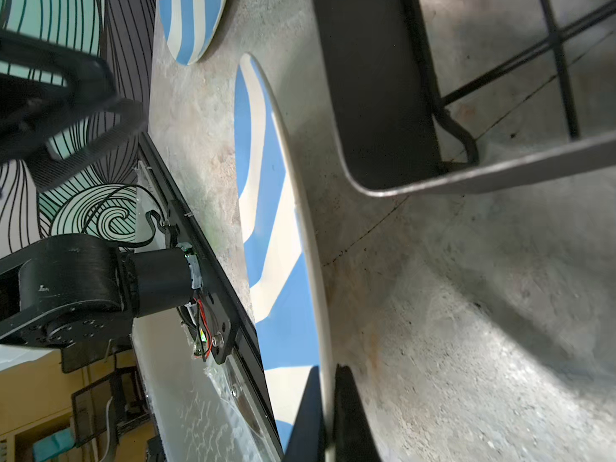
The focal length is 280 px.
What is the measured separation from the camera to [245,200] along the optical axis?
0.628 ft

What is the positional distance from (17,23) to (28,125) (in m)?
0.41

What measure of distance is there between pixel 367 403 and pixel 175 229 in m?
0.30

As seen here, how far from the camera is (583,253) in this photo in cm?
8.6

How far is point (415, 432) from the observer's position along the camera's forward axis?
0.14 meters

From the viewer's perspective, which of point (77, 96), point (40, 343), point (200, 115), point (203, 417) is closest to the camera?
point (77, 96)

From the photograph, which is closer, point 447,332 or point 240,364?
point 447,332

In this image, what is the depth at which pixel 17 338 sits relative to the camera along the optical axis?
0.762 feet

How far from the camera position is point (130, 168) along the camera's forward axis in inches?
20.97

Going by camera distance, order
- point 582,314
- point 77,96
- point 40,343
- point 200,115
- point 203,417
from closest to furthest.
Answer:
1. point 582,314
2. point 77,96
3. point 40,343
4. point 200,115
5. point 203,417

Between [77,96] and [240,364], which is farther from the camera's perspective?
[240,364]

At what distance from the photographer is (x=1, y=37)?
9.8cm

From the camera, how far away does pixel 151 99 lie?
1.406ft

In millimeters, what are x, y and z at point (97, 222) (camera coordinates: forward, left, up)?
(565, 398, 16)

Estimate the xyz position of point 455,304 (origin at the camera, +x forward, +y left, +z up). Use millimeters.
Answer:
(120, -64, -30)

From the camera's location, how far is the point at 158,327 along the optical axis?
521 mm

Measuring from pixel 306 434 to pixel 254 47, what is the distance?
23.2 centimetres

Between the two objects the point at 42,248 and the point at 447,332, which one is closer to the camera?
the point at 447,332

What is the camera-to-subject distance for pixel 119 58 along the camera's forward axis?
1.384ft

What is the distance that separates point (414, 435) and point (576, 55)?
0.530 ft

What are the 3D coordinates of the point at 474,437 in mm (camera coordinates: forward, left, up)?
(120, -71, -82)

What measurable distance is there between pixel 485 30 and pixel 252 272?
0.547 ft

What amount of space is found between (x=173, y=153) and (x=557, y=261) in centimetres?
39.6
